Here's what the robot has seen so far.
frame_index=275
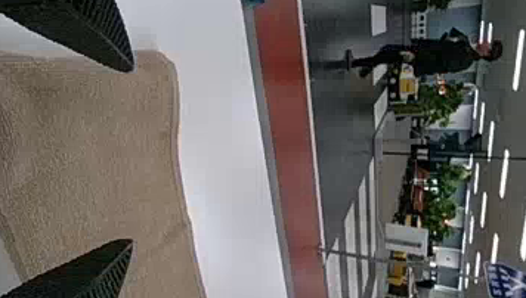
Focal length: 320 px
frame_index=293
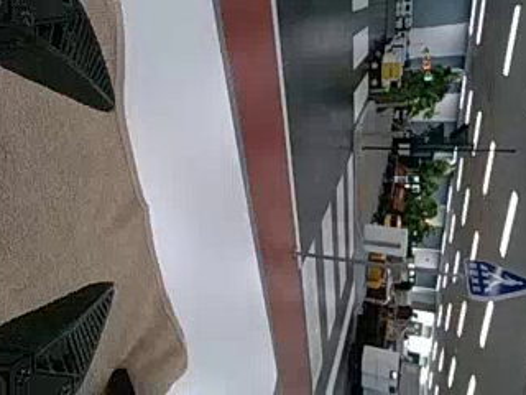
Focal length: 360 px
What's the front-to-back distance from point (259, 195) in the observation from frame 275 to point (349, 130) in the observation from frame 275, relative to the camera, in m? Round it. 4.1
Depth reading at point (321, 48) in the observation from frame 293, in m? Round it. 4.2
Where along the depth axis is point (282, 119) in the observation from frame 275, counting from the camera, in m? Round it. 2.6
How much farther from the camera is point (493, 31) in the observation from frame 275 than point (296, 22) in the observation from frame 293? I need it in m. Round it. 6.7
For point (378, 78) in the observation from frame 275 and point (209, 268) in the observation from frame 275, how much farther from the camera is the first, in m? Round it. 6.6
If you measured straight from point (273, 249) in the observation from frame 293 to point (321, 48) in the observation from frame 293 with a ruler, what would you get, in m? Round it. 2.5
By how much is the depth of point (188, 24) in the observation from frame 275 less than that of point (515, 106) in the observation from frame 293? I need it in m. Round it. 6.1
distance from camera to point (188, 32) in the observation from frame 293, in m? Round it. 0.4
